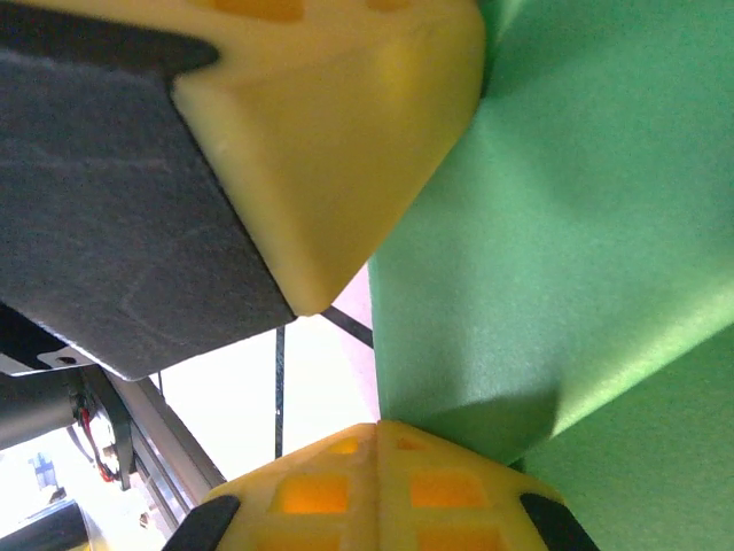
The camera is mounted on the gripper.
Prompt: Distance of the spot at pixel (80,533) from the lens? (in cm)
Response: About 61.9 cm

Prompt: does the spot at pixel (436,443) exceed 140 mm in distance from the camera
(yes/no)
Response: No

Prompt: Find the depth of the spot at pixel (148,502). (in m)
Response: About 0.282 m

